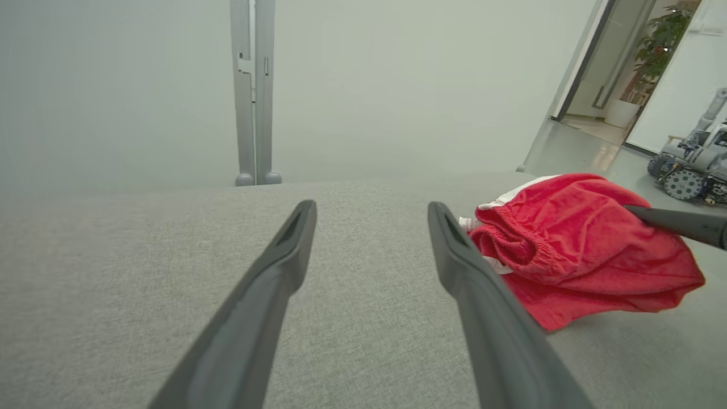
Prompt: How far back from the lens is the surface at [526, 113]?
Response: That's 96.0 cm.

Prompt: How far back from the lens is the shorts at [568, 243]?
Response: That's 25.5 cm.

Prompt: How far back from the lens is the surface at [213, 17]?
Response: That's 50.3 cm.

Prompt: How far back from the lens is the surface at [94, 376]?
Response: That's 15.6 cm.

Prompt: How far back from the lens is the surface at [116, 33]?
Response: That's 45.7 cm.

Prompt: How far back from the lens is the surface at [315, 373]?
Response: That's 18.1 cm.

